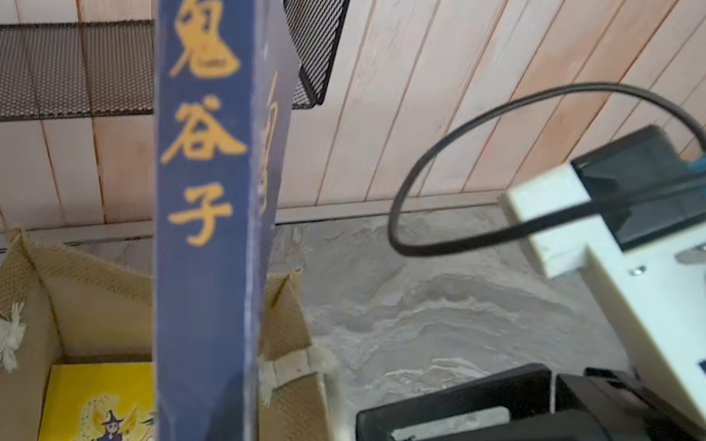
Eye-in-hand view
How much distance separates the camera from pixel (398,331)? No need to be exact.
58 cm
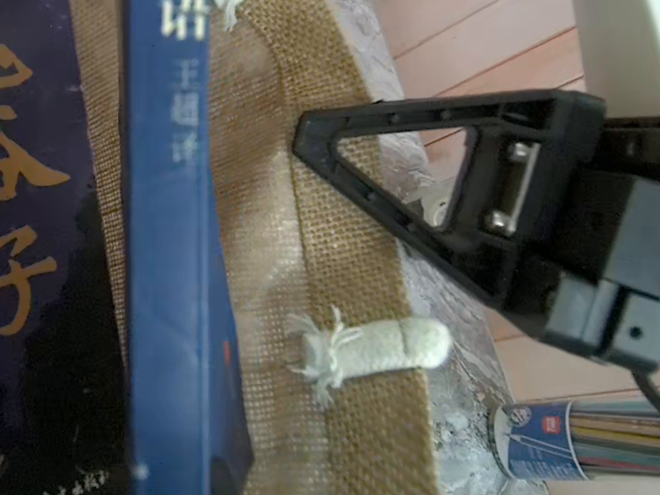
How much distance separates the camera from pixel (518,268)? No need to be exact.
20 cm
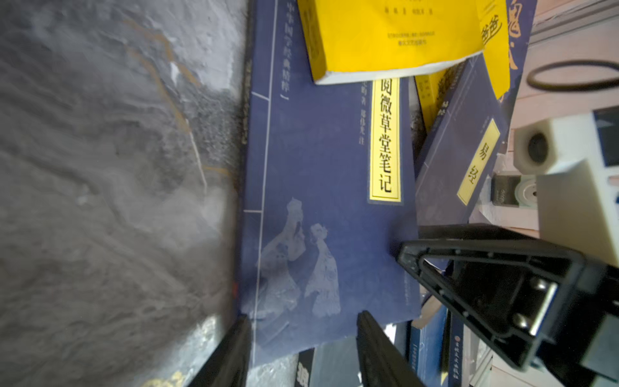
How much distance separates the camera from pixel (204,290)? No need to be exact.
10 cm
